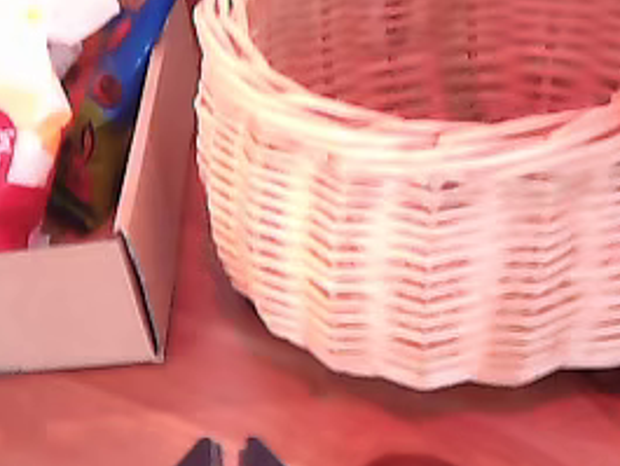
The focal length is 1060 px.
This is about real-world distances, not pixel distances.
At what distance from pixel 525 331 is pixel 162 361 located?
0.459 feet

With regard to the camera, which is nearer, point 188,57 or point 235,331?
point 235,331

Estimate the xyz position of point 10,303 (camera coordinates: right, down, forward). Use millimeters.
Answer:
(-104, 25, 362)

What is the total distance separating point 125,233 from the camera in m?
0.351

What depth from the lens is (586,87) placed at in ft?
1.514

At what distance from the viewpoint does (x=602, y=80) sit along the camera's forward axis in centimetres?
45.5

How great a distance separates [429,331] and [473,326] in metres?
0.014

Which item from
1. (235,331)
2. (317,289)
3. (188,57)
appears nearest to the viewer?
(317,289)

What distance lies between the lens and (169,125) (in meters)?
0.443

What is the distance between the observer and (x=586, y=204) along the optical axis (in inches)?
12.00

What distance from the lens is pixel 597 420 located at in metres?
0.367

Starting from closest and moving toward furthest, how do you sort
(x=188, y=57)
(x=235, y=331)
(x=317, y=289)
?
(x=317, y=289) → (x=235, y=331) → (x=188, y=57)

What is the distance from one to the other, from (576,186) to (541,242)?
2.1 centimetres

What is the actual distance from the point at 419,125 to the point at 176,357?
15.8 cm

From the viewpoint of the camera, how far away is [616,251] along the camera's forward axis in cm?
32.0

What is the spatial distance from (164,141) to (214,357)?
0.091 meters

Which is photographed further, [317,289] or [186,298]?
[186,298]

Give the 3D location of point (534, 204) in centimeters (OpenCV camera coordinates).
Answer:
(6.2, -0.8, 30.1)

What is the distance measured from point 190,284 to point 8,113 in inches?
4.01

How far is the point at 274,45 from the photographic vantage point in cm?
39.9

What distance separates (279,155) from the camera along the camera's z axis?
317mm

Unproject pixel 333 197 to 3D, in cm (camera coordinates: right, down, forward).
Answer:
(0.7, -1.0, 31.2)
